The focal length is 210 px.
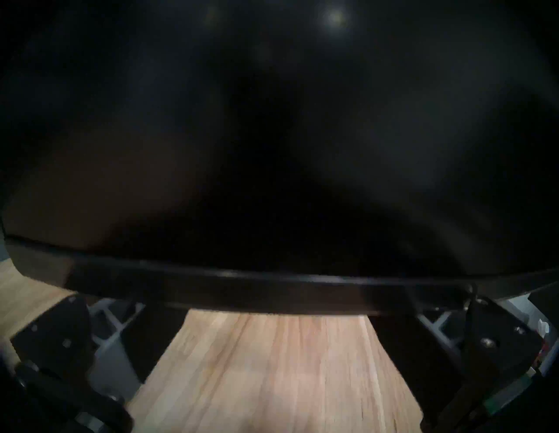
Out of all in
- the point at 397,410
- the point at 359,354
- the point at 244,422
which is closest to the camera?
the point at 244,422

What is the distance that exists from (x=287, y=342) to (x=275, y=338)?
0.48 inches

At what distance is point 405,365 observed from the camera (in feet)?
0.205

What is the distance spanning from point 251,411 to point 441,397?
12.1 cm

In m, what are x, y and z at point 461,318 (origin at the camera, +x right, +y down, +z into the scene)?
(0.058, 0.033, 0.056)

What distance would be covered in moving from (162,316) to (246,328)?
121 mm

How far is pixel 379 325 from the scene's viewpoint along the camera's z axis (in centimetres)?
8.0

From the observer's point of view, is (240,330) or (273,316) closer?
(240,330)

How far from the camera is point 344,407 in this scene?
14.5 cm

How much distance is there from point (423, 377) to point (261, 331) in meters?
0.151

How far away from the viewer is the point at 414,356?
5.9 cm

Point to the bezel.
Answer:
(272, 291)

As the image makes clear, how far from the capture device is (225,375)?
0.430ft

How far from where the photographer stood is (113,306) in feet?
0.198

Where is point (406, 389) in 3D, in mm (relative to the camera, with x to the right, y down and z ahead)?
(138, 188, 187)

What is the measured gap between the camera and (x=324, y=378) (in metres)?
0.165

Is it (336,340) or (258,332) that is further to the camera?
(336,340)

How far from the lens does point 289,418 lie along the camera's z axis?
12.1 cm
